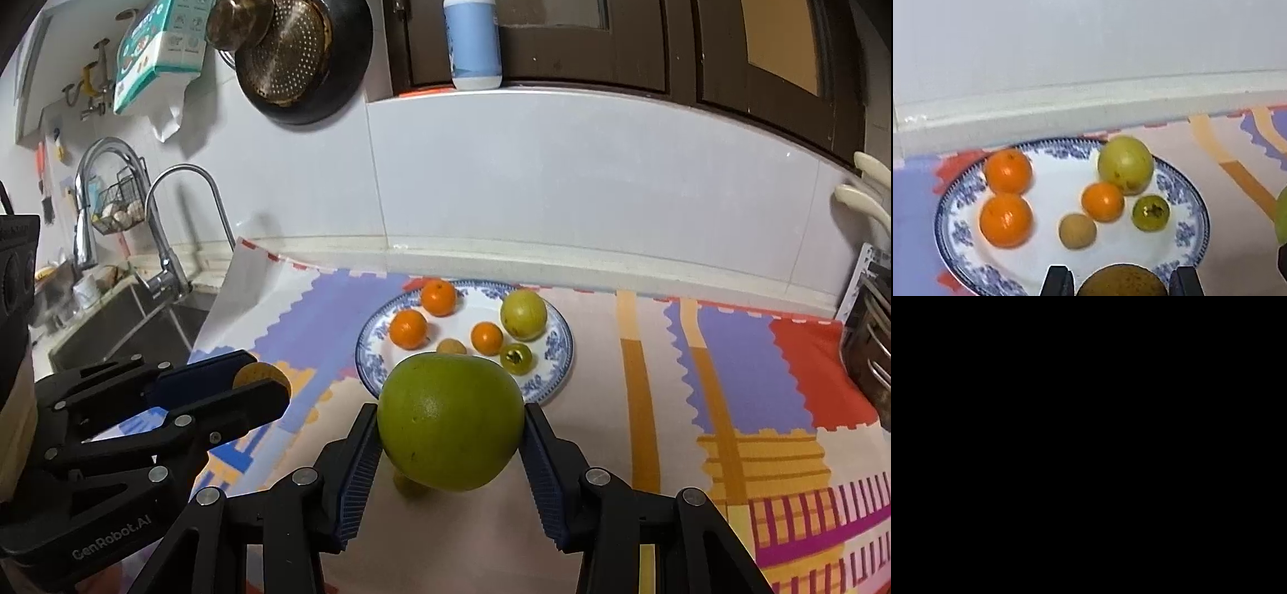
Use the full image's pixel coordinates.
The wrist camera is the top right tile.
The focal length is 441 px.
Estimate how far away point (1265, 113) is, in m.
0.52
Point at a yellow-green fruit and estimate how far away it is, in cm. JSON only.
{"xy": [1124, 163], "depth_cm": 36.5}
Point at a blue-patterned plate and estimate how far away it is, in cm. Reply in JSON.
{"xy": [967, 246], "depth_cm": 30.8}
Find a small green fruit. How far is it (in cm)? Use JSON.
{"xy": [1152, 213], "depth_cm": 34.0}
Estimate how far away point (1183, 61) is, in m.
0.47
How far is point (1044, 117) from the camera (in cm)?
43.1
